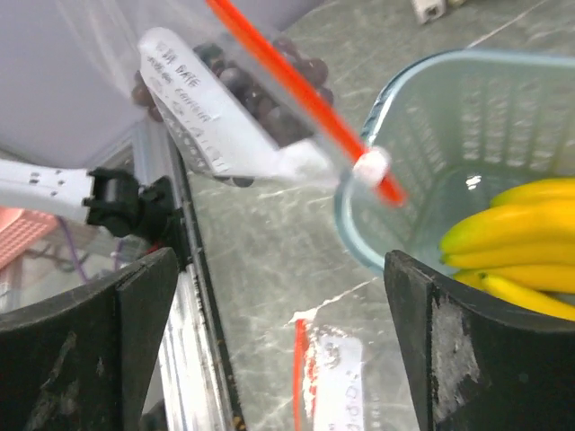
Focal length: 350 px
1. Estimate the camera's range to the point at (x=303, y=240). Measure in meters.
0.492 meters
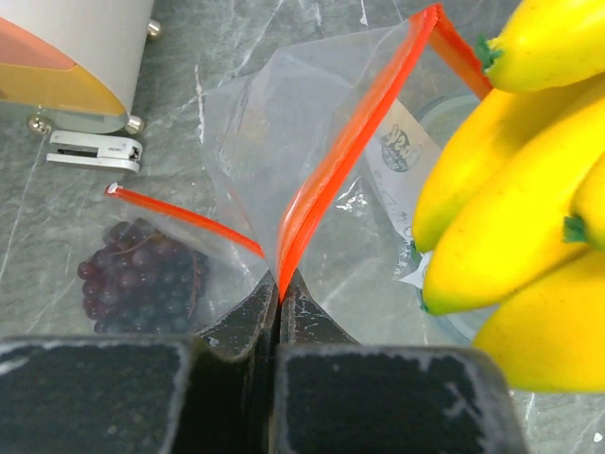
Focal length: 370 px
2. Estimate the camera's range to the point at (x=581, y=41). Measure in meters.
0.092 meters
